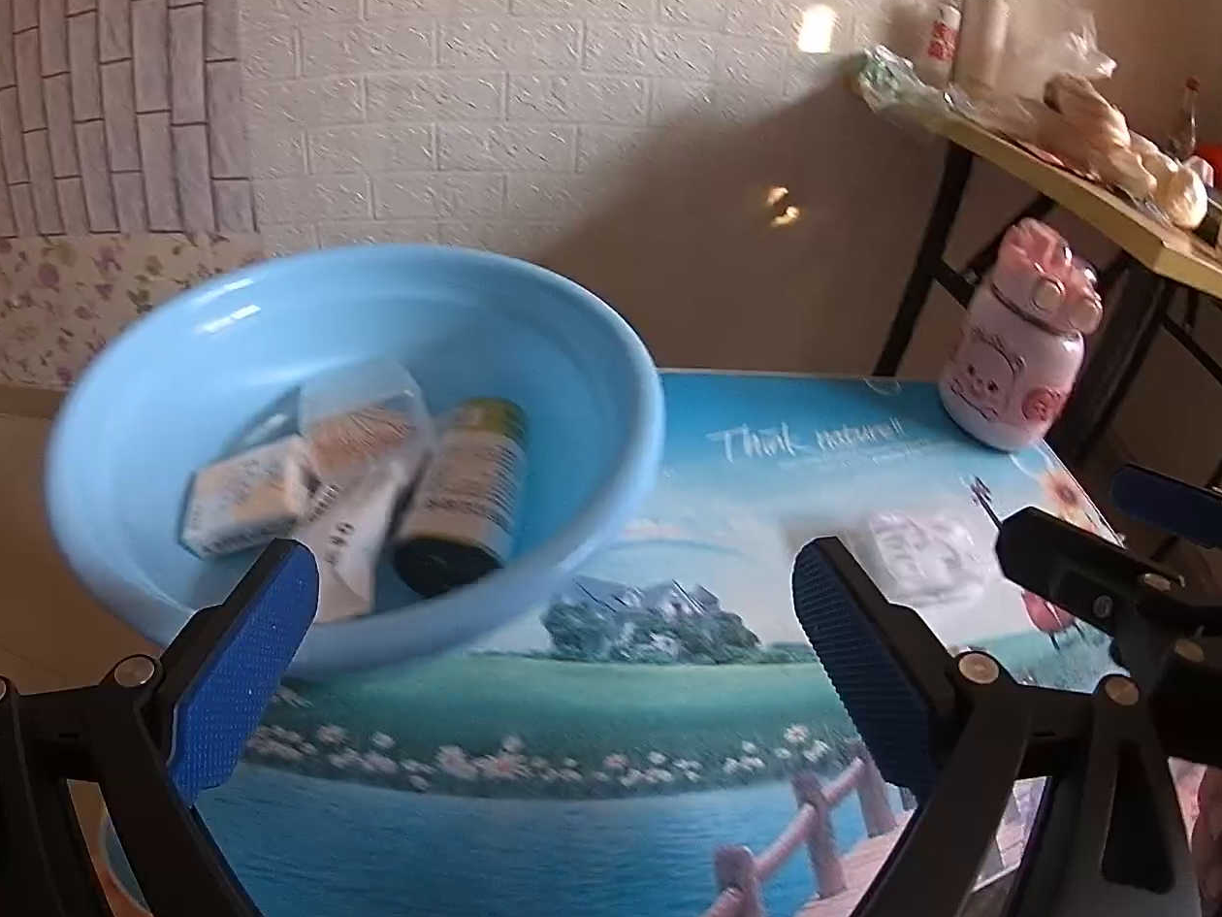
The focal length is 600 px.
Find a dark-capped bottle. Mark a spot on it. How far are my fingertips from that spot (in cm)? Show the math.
Where the fingertips would meet: at (553, 528), depth ≈ 13.1 cm
Dark-capped bottle: at (465, 502), depth ≈ 23.7 cm
Ahead = object depth - fingertip depth = 23.7 - 13.1 = 10.6 cm
Right of the fingertips ≈ -3.6 cm
Down from the fingertips ≈ 1.8 cm
Distance = √(ahead² + right² + down²) = √(10.6² + (-3.6)² + 1.8²) = 11.3 cm
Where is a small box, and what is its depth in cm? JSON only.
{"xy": [246, 497], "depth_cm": 24.1}
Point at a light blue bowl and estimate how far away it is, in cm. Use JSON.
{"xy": [188, 395], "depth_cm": 26.5}
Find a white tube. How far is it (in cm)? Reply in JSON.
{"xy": [363, 492], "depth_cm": 24.1}
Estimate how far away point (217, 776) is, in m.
0.06
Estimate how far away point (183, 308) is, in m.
0.27
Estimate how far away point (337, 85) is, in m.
0.73
